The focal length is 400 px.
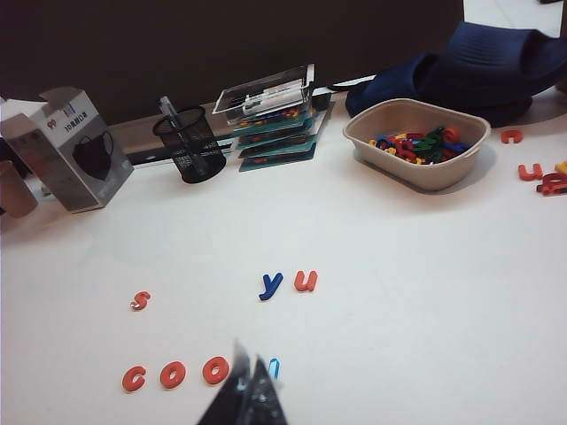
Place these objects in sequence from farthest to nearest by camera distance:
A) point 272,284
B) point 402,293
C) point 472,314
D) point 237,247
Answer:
point 237,247
point 272,284
point 402,293
point 472,314

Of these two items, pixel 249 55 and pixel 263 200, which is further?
pixel 249 55

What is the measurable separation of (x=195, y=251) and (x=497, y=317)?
358mm

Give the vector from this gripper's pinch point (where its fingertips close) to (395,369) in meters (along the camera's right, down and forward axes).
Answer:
(0.095, 0.091, 0.231)

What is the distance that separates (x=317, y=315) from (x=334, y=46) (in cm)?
51.1

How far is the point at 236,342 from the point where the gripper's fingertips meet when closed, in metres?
0.319

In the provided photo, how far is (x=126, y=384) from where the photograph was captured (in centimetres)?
39.7

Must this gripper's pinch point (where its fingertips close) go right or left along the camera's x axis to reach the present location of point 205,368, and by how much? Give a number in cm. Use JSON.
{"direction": "left", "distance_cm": 6.9}

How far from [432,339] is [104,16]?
0.786 m

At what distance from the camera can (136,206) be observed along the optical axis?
2.237 feet

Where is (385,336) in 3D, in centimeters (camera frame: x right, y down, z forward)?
(8.5, 10.9, 35.2)

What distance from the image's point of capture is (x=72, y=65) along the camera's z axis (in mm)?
845

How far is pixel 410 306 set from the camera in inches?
14.48

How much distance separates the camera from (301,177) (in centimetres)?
59.1

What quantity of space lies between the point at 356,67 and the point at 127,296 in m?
0.541

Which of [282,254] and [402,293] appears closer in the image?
[402,293]

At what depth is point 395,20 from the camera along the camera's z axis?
2.197 feet

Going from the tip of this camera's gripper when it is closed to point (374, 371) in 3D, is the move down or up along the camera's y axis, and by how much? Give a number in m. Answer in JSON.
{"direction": "down", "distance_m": 0.094}

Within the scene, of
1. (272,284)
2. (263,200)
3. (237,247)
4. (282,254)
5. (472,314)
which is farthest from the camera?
(263,200)

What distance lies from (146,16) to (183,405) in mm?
674

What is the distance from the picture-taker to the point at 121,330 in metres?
0.463

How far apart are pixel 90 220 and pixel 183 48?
1.192ft

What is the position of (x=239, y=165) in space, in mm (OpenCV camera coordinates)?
(-83, -78, 682)

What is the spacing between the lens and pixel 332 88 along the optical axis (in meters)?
0.773

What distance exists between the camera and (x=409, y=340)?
0.342 metres

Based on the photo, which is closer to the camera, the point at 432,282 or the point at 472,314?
the point at 472,314

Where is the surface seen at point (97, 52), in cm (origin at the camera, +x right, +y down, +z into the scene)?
(-38.5, -31.9, 81.4)
